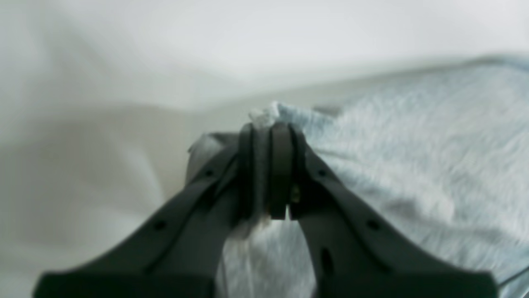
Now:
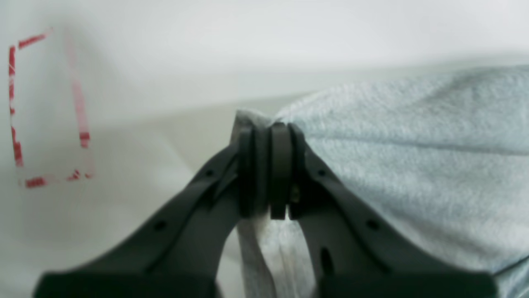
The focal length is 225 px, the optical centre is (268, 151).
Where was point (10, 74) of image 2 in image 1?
out of view
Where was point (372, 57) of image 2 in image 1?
[371, 45]
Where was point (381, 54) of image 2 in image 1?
[381, 43]
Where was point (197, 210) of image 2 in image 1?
on the gripper
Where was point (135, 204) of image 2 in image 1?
[36, 214]
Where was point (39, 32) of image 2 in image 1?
out of view
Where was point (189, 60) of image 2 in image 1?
[129, 13]
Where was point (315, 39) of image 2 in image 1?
[306, 11]
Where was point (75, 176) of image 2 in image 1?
out of view
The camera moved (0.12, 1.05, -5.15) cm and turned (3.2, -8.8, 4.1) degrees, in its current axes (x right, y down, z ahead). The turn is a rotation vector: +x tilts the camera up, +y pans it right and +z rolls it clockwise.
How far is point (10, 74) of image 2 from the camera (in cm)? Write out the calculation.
Match in image 1: out of view, so can't triangulate
Estimated depth ≈ 23.5 cm
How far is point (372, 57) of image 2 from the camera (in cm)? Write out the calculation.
Match in image 1: (371, 45)
Lens distortion: small
Without the rotation = (371, 45) rotated by (-3.2, 8.8, -4.1) degrees = (405, 43)
Disparity in x = 405 - 372 = 33 px
Pixels from centre = 405 - 268 = 137 px
Depth = (focal length × move right - pixels from centre × move ahead) / disparity = (225 × 0.12 - 137 × (-5.15)) / 33 = (27 - (-705.55)) / 33 = 732.55 / 33 = 22.2 cm
